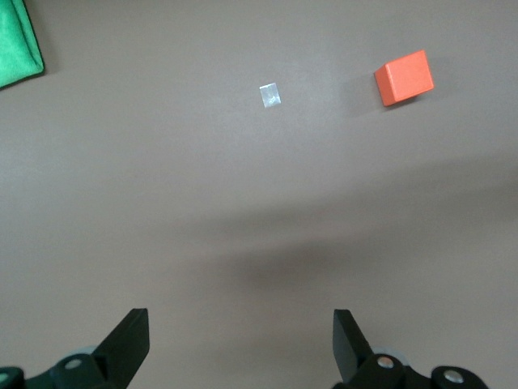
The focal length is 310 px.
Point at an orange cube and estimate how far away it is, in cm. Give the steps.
Pixel: (403, 77)
Endpoints: (397, 59), (411, 96)
Span in the image = √((411 − 397)² + (96 − 59)²) = 40 px
Real span ≈ 4.9 cm
Distance from the camera = focal length × real span / span in the image = 310 × 4.9 / 40 = 38.0 cm
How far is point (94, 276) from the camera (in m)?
0.51
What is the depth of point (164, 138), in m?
0.47
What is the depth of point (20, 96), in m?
0.48
